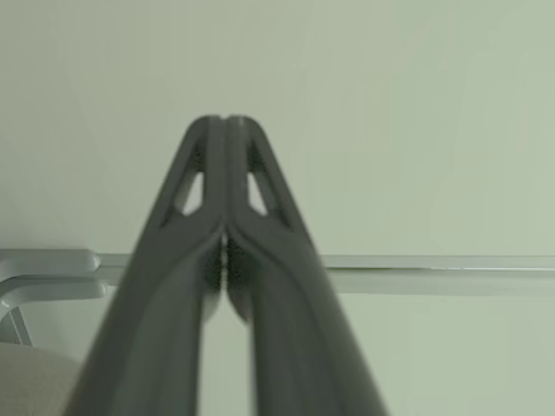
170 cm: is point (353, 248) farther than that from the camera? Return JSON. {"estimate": false}
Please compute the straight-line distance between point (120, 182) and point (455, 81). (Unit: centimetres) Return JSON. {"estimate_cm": 46.5}
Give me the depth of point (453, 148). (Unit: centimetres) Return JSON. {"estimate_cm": 82.0}
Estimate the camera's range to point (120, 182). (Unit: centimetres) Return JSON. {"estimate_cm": 86.2}
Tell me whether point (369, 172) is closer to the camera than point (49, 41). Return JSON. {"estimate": false}
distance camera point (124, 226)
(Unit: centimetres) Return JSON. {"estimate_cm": 91.7}
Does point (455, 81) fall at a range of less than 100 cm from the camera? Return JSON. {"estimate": true}
